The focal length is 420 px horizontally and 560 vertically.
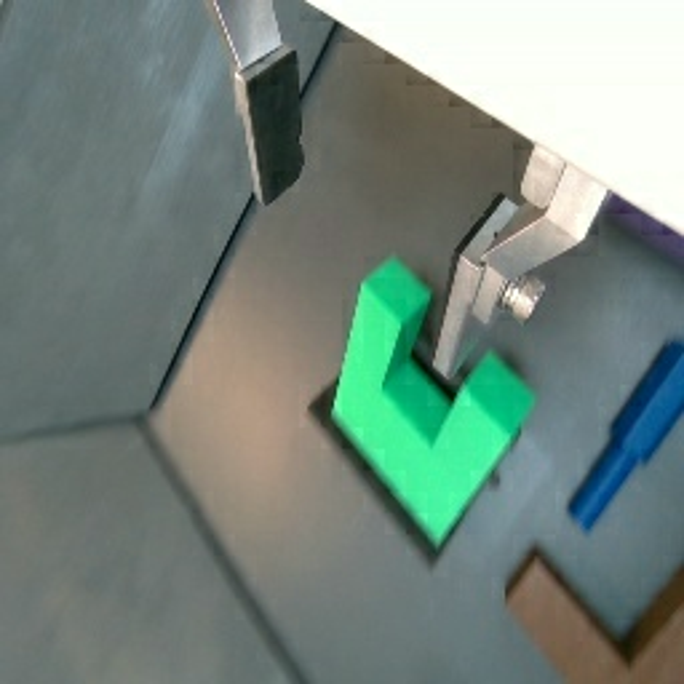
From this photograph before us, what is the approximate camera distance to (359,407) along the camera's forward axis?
0.282m

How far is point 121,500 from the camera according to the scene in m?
0.389

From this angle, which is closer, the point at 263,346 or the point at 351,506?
the point at 351,506

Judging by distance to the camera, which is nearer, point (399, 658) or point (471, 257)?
point (471, 257)

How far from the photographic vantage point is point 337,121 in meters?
0.353

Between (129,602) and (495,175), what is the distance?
390mm

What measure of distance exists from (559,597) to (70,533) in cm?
39.1

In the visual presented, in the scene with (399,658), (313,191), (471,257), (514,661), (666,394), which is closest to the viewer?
(471,257)

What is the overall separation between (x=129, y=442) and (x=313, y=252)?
23.9cm

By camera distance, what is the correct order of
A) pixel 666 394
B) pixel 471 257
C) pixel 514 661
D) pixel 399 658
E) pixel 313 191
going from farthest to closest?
pixel 313 191, pixel 399 658, pixel 514 661, pixel 666 394, pixel 471 257

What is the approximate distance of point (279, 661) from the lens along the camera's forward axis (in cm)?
34.5

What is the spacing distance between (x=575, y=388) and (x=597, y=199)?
20.9cm

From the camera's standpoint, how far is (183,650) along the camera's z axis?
0.339 meters

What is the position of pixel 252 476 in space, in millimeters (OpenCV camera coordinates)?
(-73, 91, 373)

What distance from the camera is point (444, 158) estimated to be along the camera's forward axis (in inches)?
12.36

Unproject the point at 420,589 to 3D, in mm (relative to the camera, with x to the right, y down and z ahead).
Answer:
(64, 137, 307)

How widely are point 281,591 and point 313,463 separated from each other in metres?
0.089

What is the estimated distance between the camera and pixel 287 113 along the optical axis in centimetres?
13.9

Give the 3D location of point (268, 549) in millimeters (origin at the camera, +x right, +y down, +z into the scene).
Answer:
(-57, 136, 362)

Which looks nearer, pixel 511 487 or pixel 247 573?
pixel 511 487

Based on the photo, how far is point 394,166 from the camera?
0.331 metres

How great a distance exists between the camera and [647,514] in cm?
25.2
